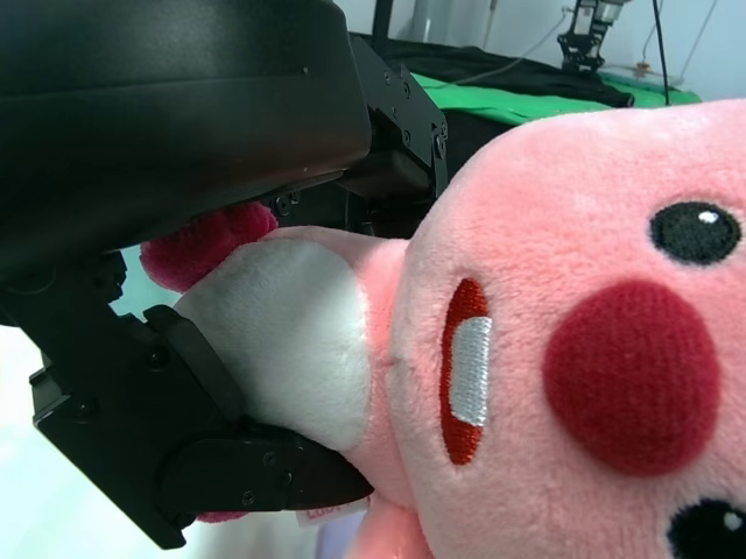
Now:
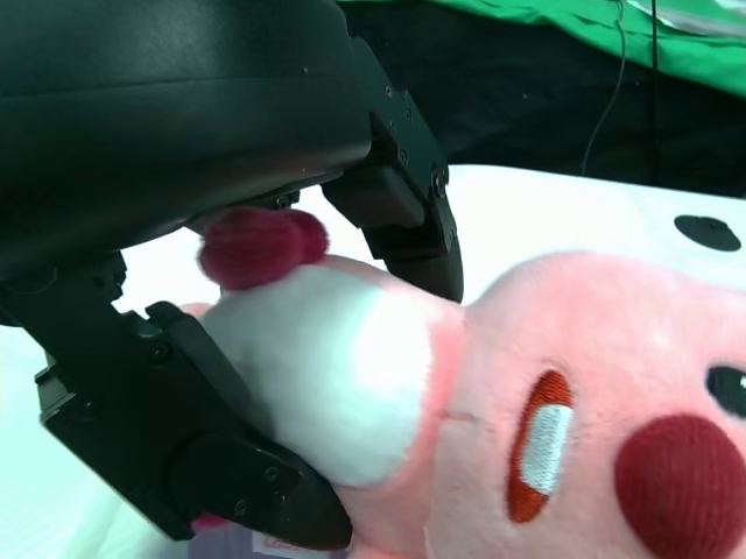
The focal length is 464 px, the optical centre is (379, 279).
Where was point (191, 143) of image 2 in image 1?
on the gripper
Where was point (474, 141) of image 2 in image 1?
hidden
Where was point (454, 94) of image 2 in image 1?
hidden
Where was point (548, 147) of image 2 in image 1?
hidden
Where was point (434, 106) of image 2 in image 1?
hidden
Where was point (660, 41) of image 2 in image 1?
hidden
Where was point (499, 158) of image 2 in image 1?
hidden
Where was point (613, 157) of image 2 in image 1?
hidden
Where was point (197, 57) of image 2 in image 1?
on the gripper
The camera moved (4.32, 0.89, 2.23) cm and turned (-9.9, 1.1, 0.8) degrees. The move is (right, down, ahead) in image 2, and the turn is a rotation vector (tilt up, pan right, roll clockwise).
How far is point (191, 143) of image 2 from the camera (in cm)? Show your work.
Match in image 1: it moves with the camera, so can't triangulate
Depth by eye: about 6.1 cm
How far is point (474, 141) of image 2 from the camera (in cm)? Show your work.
Match in image 1: hidden, so can't triangulate
Depth by eye: about 72.0 cm
